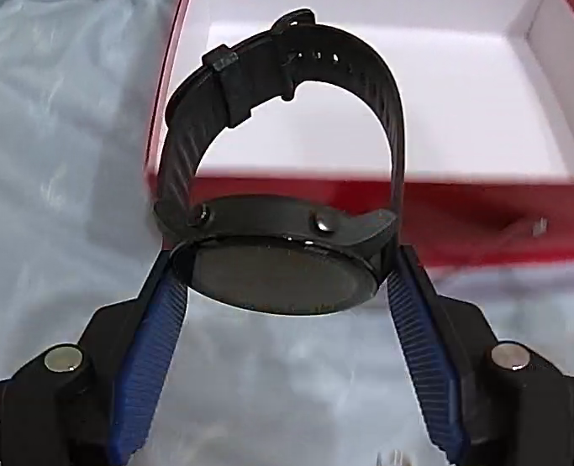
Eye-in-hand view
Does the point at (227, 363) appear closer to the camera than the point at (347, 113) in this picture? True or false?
True.
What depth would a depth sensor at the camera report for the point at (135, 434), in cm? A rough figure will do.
8
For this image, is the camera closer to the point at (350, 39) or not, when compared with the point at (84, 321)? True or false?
True.
